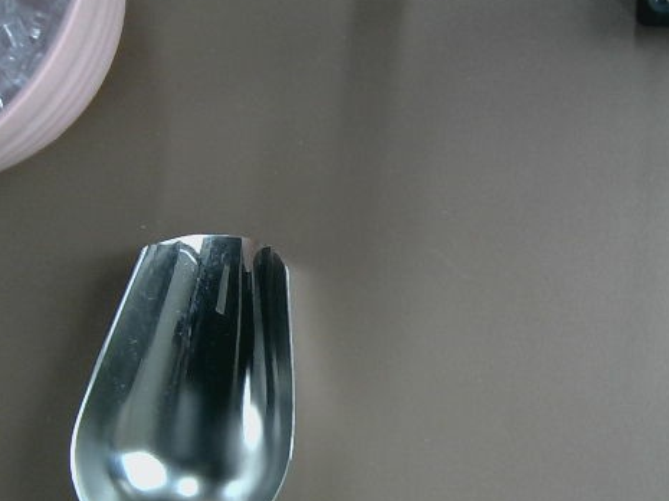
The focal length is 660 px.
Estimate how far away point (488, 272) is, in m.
0.328
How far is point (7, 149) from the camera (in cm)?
25.9
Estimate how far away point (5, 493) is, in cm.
33.2
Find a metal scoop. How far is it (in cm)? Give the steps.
Location: (180, 455)
Edge pixels: (81, 409), (282, 479)
Apparent span = sqrt((282 - 81)^2 + (479 - 409)^2) = 213 px
Real span ≈ 9.5 cm
Distance from the camera = focal length * real span / apparent span = 660 * 9.5 / 213 = 29.4 cm
